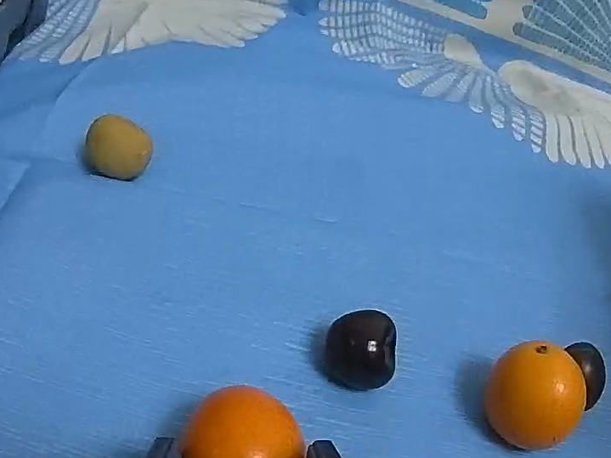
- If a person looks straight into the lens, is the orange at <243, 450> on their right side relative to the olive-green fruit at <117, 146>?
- No
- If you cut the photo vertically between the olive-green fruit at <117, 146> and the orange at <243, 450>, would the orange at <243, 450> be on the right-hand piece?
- Yes
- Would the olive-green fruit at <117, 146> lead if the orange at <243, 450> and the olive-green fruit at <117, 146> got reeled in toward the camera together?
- No
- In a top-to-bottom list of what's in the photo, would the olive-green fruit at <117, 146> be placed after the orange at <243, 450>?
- No
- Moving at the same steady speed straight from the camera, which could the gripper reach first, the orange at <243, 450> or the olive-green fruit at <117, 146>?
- The orange
